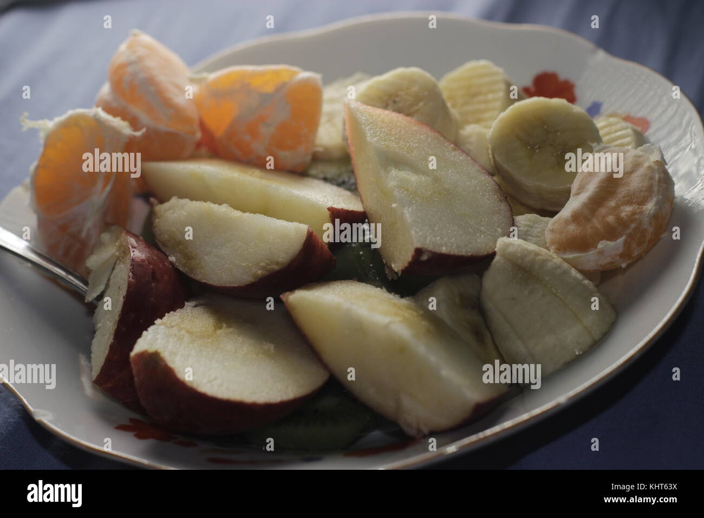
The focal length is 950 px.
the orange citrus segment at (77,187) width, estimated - 3.2 centimeters
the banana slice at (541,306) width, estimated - 3.0 centimeters
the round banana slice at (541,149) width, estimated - 2.9 centimeters
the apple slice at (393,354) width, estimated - 2.8 centimeters
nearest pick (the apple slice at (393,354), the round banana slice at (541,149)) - The apple slice
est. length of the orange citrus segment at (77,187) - 5.1 centimeters
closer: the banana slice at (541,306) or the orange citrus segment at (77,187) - The banana slice
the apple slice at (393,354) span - 5.9 centimeters
